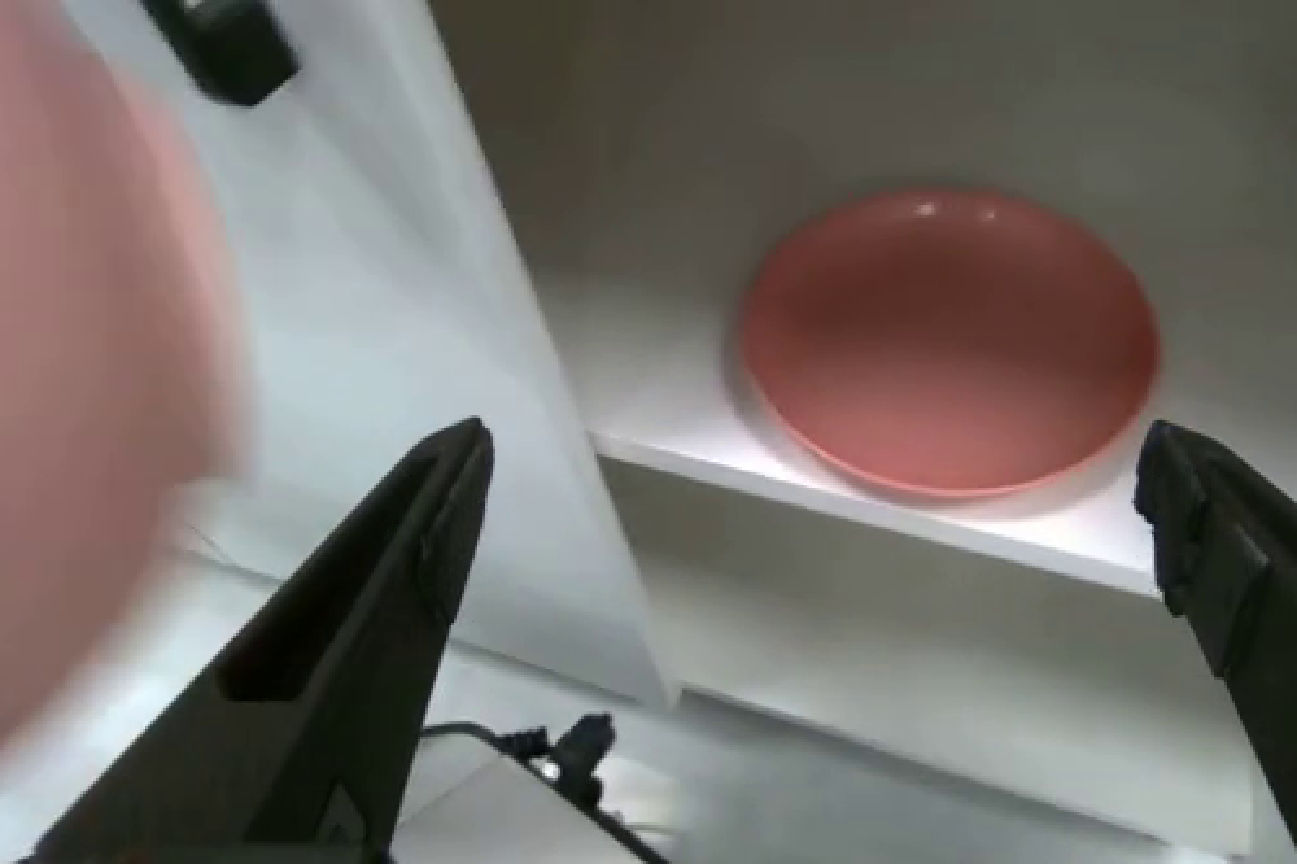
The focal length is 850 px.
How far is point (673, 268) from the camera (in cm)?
38.0
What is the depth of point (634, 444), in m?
0.34
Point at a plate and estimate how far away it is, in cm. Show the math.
Position in the image: (945, 338)
Edges: (735, 346), (1160, 346)
Size in pixels = 1160 - 735 = 425 px
True size ≈ 16.0 cm
Distance from the camera = focal length × true size / size in pixels = 850 × 16.0 / 425 = 32.0 cm
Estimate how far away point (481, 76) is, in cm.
47.7
